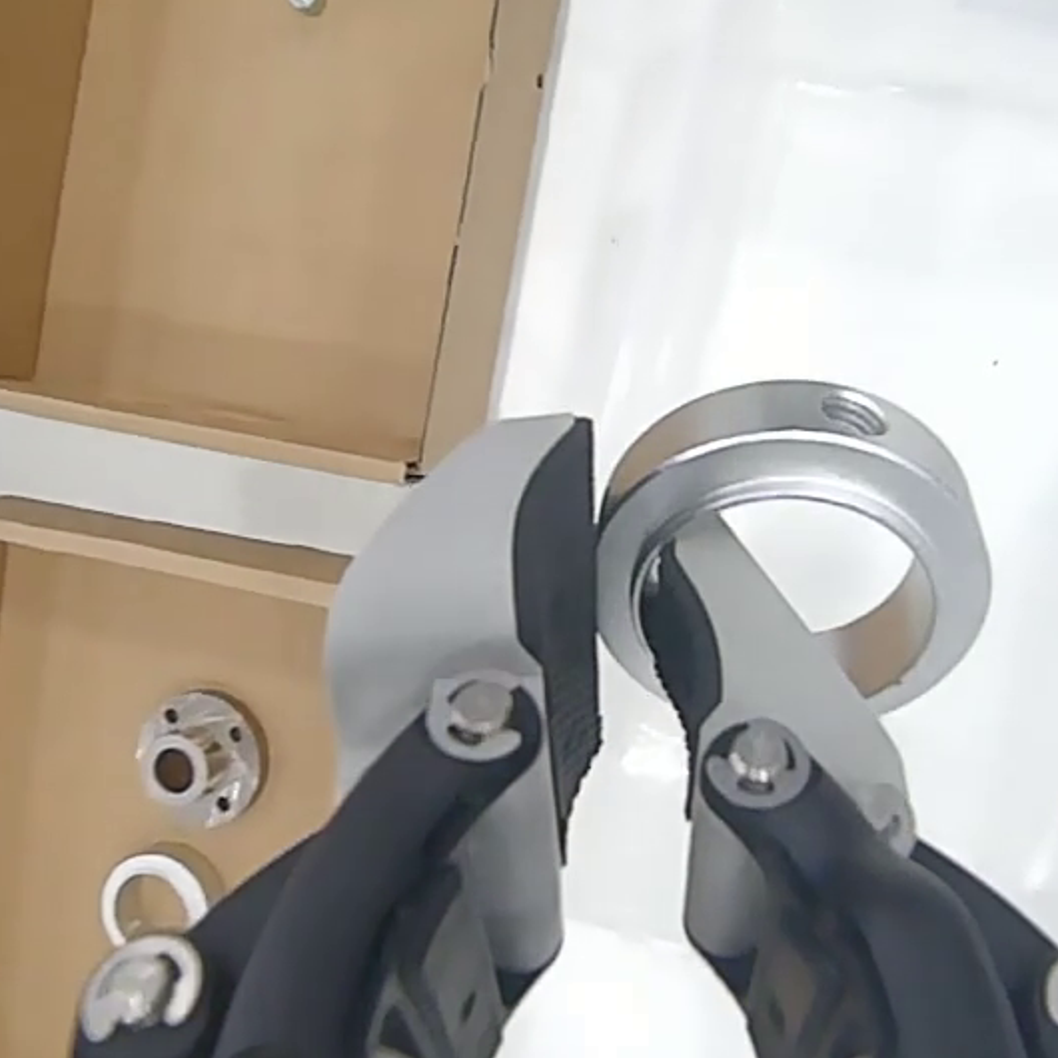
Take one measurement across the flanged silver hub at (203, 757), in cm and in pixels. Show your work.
True span ≈ 4.6 cm
Edge pixels: (160, 802), (246, 715)
Span in the image = √((246 − 160)² + (802 − 715)²) = 122 px
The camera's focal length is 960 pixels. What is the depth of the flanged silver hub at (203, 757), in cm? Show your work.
Depth = focal length × true span / span in the image = 960 × 4.6 / 122 = 36.2 cm
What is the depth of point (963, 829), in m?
0.34
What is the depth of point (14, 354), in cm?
39.4
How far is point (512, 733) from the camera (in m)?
0.09
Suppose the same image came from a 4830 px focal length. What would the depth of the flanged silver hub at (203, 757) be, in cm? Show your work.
Depth = focal length × true span / span in the image = 4830 × 4.6 / 122 = 182.1 cm
